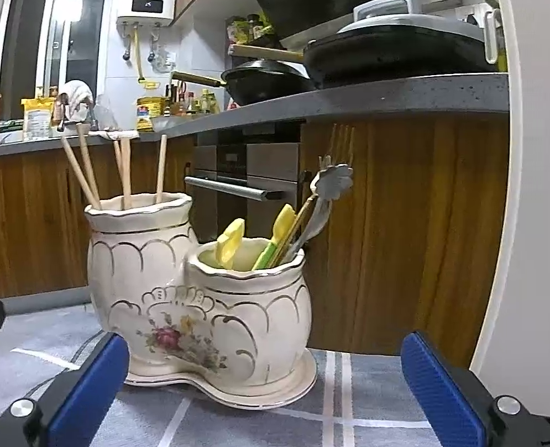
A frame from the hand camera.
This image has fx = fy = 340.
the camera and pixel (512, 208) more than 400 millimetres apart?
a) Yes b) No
b
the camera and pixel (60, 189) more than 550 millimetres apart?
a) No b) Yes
b
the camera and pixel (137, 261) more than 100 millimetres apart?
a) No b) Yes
b
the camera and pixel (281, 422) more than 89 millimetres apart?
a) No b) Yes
b
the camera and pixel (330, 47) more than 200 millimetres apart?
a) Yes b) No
a
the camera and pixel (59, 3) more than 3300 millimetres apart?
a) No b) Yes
a
